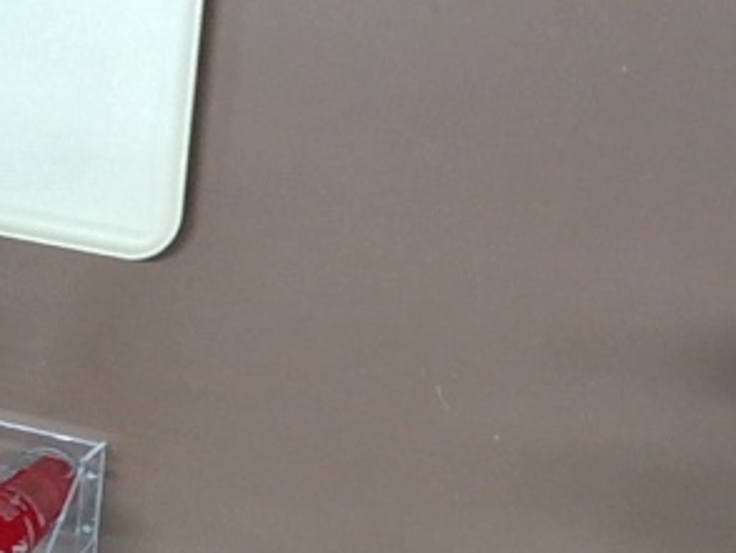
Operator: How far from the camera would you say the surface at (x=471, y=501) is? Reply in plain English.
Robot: Looking through the camera, the surface at (x=471, y=501) is about 25 inches away.
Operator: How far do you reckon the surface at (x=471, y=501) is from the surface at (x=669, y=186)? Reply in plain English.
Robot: The surface at (x=669, y=186) lies at a distance from the surface at (x=471, y=501) of about 9 inches.
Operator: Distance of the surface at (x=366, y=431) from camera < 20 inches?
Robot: No.
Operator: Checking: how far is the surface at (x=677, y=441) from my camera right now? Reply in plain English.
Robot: The camera sees the surface at (x=677, y=441) at a depth of 24 inches.
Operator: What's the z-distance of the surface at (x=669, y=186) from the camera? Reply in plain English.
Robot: Along the camera's viewing axis, the surface at (x=669, y=186) is 23 inches out.
